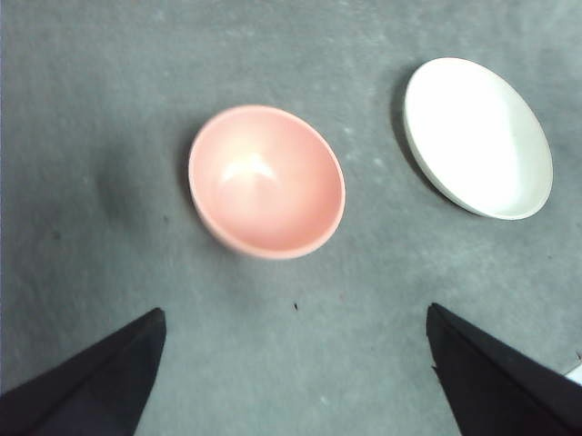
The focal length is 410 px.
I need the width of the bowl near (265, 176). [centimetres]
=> 12 centimetres
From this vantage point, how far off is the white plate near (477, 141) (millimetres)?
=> 488 millimetres
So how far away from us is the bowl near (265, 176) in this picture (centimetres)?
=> 35 centimetres
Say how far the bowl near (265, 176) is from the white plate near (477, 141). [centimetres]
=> 28 centimetres
